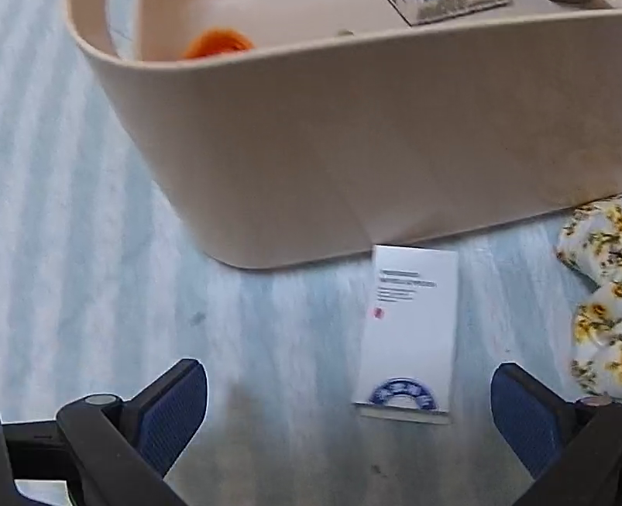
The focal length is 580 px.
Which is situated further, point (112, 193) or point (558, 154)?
point (112, 193)

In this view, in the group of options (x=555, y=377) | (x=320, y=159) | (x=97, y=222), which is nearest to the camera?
(x=320, y=159)

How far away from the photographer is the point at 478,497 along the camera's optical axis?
173mm

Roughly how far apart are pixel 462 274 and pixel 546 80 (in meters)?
0.09

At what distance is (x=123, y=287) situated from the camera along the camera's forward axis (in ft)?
0.70

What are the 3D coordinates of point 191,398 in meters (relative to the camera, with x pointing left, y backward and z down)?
(0.029, -0.133, 0.035)

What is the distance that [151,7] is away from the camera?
23.9 cm

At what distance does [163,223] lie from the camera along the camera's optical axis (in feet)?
0.74

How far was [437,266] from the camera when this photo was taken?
197mm

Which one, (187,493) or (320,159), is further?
(187,493)

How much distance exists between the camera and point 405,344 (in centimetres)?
18.4

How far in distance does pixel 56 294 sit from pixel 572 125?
0.20 metres

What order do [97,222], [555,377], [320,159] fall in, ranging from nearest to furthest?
[320,159]
[555,377]
[97,222]

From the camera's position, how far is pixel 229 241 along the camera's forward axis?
0.19 metres

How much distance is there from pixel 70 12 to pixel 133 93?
0.099 ft

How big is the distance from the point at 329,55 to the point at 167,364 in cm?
13.0

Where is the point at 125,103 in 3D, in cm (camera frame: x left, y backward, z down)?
(4.5, -13.2, -3.6)

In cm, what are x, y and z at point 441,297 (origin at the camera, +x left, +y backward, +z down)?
(-4.4, -19.1, 1.5)

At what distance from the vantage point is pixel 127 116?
0.457 feet

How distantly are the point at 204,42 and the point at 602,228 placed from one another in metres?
0.19

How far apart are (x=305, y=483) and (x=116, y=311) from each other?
0.09 metres

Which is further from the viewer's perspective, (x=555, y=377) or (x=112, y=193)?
(x=112, y=193)

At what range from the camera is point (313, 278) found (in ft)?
0.70
